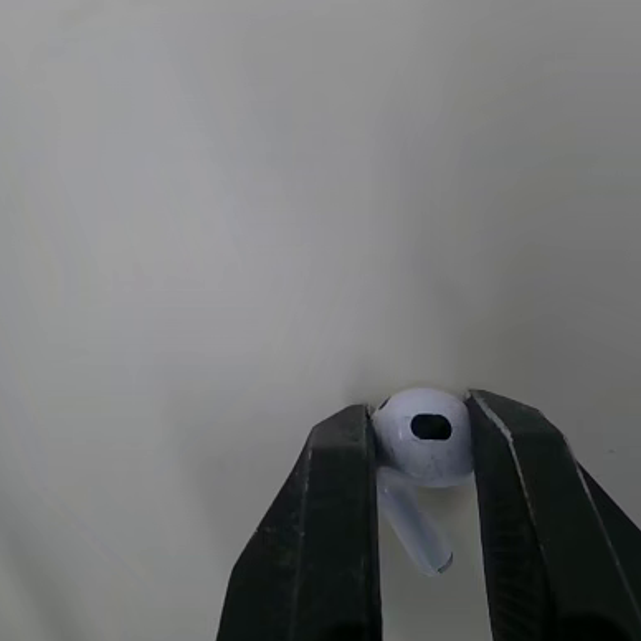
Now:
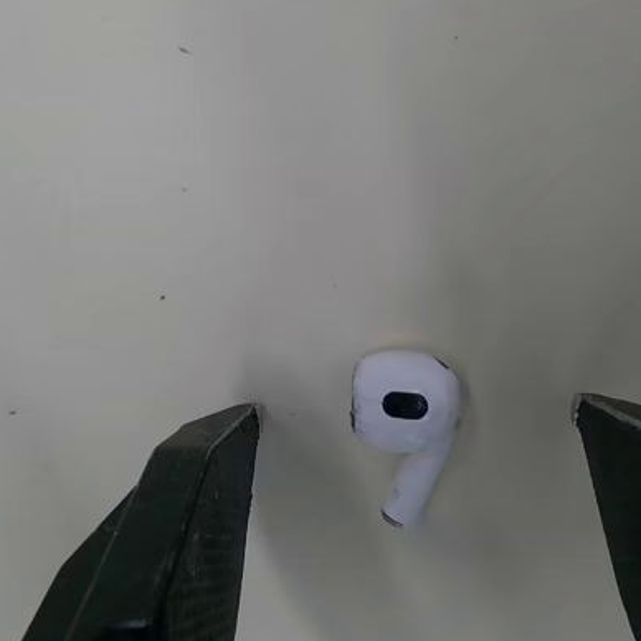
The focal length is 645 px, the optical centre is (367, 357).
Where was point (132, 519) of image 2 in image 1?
on the gripper
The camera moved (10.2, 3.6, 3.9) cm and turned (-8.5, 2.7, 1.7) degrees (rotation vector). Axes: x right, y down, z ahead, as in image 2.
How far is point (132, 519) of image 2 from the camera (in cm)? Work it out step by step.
In image 1: it moves with the camera, so can't triangulate
Depth by eye ≈ 6.9 cm
